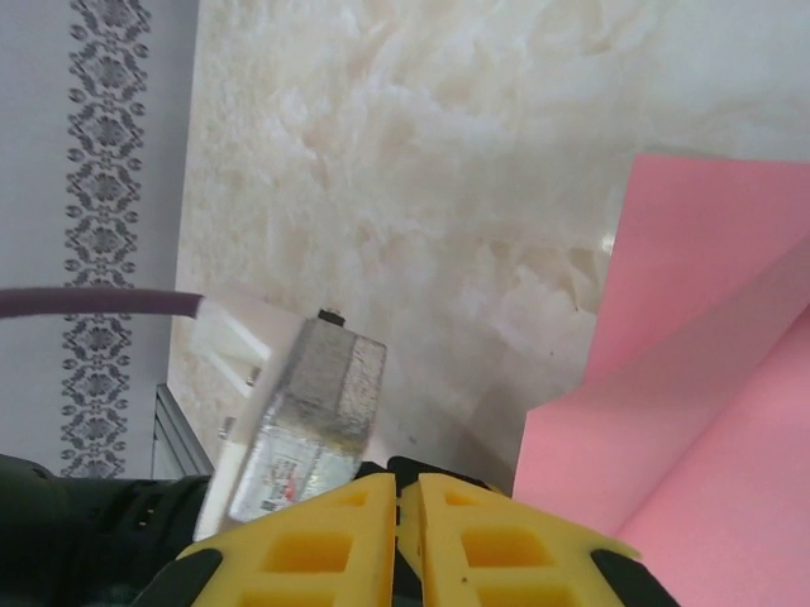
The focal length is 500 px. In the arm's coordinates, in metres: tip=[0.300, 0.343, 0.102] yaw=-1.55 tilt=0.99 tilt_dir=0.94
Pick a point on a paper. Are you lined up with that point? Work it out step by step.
Paper: at (706, 287)
Spot straight below the gripper: (623, 442)
Offset right in the picture: about 0.022 m
Offset up in the picture: about 0.044 m
Picture right, in the arm's axes = (cos(yaw), sin(yaw)) = (cos(-1.55), sin(-1.55)) = (0.021, -1.000)
Picture up, in the arm's axes = (-sin(yaw), cos(yaw)) = (1.000, 0.021)
Move = offset right * picture right + offset up * picture up = 0.022 * (0.021, -1.000) + 0.044 * (1.000, 0.021) = (0.044, -0.021) m
New position = tip + move = (0.300, 0.343) + (0.044, -0.021) = (0.344, 0.322) m
Length of the move = sqrt(0.044^2 + (-0.021)^2) = 0.049 m
Lined up (within 0.02 m)? 0.049 >= 0.02, so no
